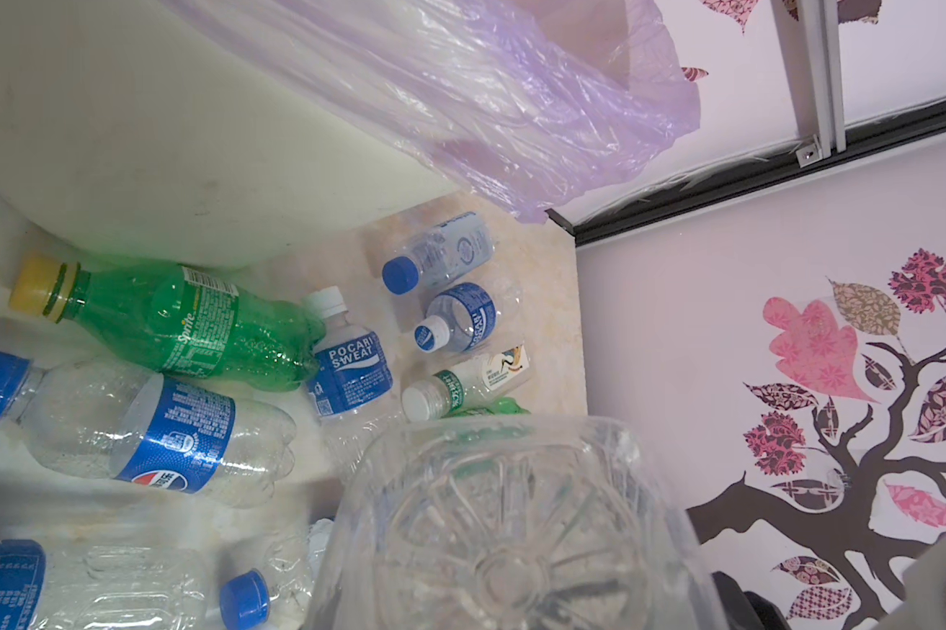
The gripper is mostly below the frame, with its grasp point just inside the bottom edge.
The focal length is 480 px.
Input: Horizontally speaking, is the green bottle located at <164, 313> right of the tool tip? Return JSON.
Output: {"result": false}
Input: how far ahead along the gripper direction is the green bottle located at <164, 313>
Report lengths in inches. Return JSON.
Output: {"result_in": 7.4}
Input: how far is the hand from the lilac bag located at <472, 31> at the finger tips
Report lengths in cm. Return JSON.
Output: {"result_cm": 12.8}
